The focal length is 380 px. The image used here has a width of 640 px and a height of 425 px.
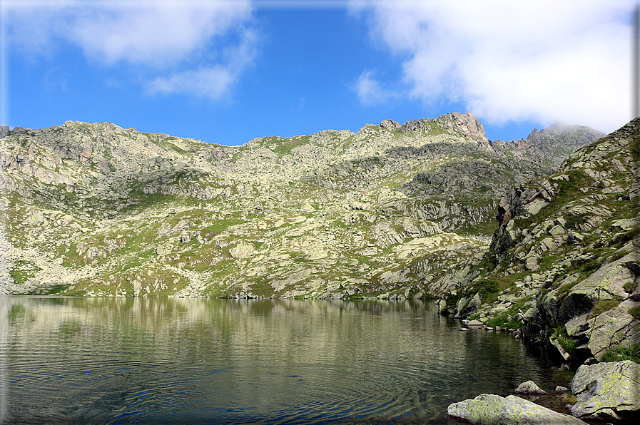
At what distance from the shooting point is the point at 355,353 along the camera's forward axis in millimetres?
60375

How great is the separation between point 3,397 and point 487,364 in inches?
2123

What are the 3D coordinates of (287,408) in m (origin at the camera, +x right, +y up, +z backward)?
(-2.76, -16.89, -32.66)

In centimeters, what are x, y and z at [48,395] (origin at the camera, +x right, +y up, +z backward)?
(-2634, -1778, -3694)

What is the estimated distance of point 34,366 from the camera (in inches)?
1964

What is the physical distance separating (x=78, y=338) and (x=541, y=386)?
81.1 metres

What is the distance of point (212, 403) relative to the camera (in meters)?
34.4

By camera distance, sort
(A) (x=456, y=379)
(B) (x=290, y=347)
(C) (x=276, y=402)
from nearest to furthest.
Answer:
(C) (x=276, y=402)
(A) (x=456, y=379)
(B) (x=290, y=347)

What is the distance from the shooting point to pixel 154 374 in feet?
150

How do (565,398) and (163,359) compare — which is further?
(163,359)

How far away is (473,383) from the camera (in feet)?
133

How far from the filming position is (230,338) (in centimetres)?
7781

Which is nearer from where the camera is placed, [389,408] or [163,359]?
[389,408]

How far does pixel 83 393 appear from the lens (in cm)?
3741

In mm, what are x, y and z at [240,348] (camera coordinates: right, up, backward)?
(-13555, -23262, -65062)

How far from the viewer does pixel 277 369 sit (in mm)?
48406

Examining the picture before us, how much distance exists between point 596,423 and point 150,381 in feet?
137

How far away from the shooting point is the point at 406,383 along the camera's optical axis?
4109 cm

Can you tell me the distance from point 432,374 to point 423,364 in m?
5.94

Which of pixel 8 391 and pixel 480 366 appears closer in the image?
pixel 8 391

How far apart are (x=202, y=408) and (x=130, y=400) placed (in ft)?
26.4

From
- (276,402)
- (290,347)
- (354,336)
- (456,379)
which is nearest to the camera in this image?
(276,402)

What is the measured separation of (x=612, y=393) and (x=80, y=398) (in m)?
45.8
